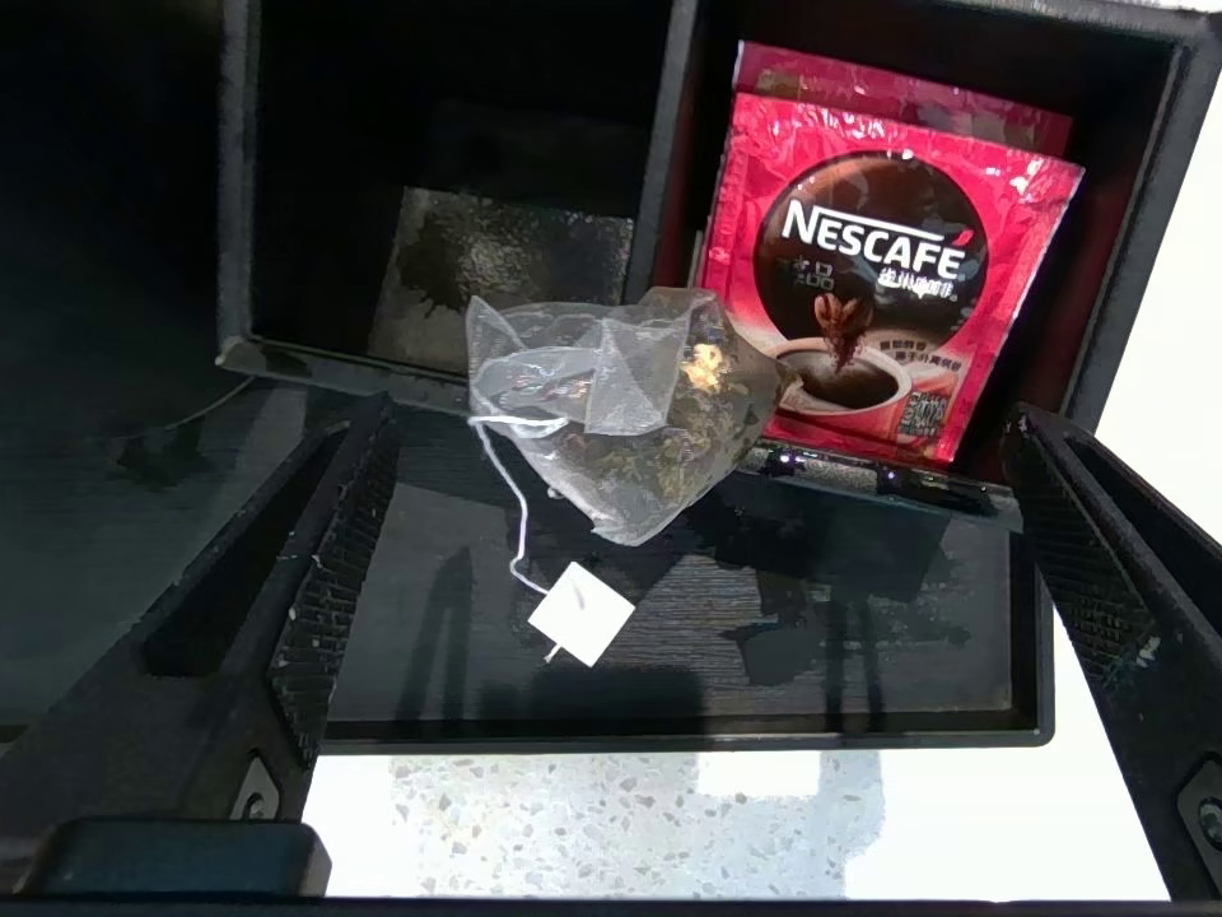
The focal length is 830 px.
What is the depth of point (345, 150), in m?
0.181
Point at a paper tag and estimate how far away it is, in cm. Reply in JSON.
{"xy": [584, 613], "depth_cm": 22.2}
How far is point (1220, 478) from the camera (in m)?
0.221
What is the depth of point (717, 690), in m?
0.223
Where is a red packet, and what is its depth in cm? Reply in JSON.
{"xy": [884, 218], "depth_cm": 15.9}
